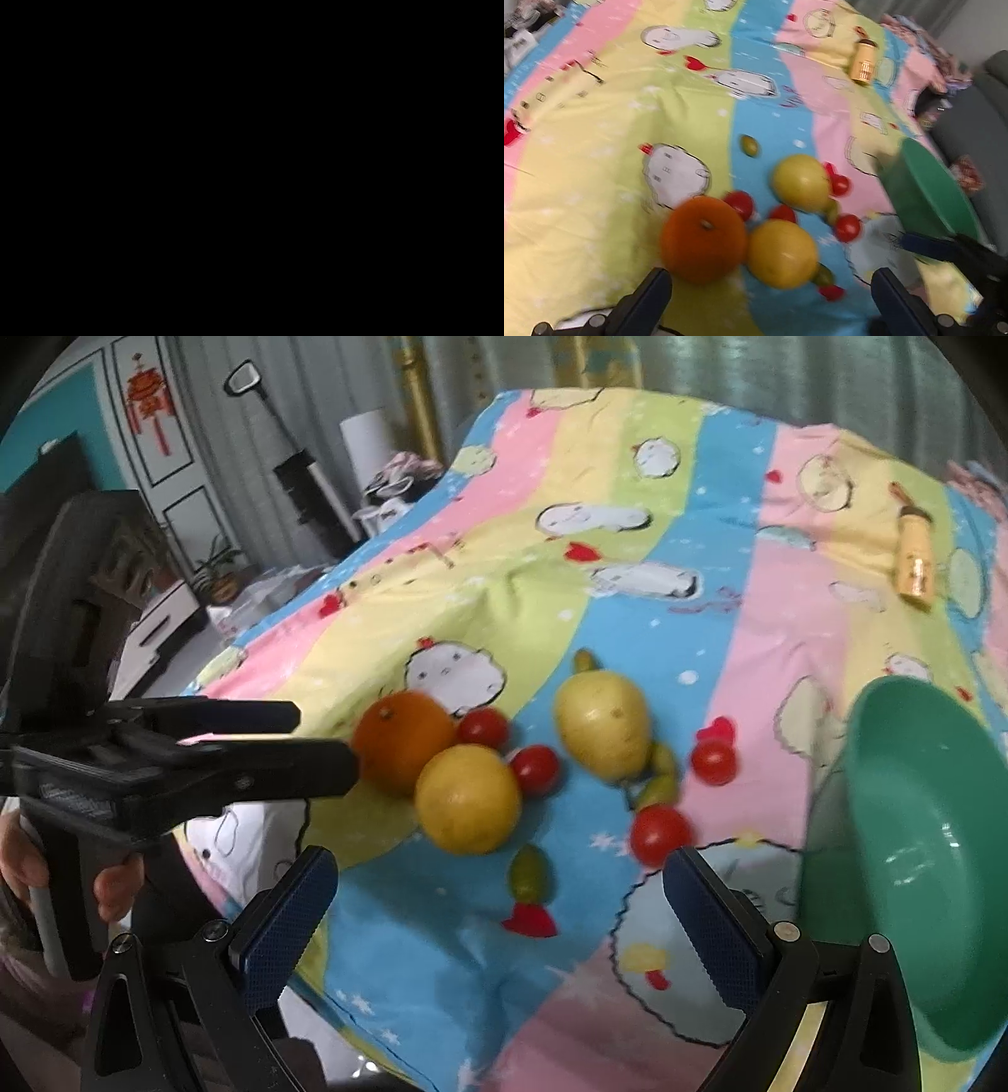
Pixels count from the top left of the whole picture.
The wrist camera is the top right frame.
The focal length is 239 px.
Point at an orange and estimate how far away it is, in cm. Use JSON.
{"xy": [704, 239], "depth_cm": 14.7}
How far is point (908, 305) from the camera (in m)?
0.073
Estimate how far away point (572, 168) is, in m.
0.155
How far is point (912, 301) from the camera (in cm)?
7.5
